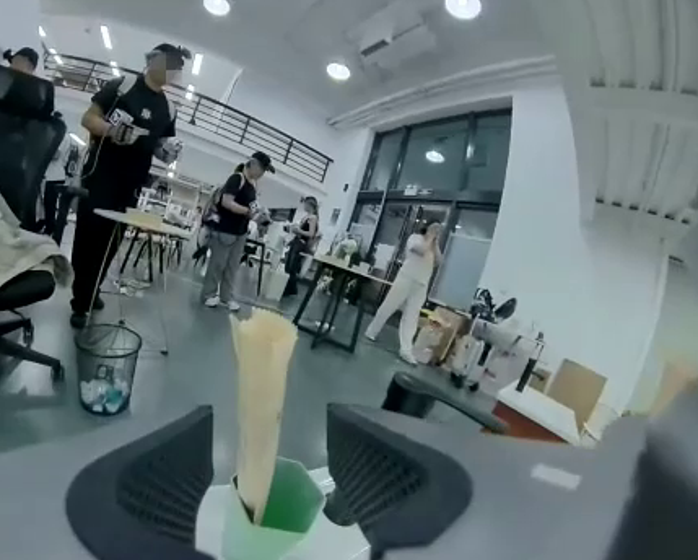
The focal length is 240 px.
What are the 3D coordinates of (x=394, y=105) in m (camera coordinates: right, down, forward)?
(1.183, -3.814, 4.958)

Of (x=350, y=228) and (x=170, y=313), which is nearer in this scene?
(x=170, y=313)

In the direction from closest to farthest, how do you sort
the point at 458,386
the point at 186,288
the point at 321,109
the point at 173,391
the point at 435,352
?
the point at 173,391, the point at 186,288, the point at 458,386, the point at 435,352, the point at 321,109

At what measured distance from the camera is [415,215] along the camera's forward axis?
15.722 feet

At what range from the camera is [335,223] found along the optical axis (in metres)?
5.85

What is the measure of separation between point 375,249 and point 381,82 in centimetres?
384.8

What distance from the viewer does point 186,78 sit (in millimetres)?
3761

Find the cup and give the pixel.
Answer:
[270,511]

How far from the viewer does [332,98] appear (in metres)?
5.54

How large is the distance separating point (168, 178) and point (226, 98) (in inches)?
91.09

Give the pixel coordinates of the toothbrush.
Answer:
[257, 381]

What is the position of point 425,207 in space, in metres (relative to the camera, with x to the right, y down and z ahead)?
(1.473, -1.353, 4.693)

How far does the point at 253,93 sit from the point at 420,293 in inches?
221.46

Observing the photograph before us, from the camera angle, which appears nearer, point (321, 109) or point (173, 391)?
point (173, 391)

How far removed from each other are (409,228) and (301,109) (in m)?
4.00

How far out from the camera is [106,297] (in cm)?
118.9

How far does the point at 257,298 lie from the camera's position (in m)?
2.87

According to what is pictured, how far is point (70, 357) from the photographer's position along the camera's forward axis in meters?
0.58

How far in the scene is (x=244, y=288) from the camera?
10.187 ft
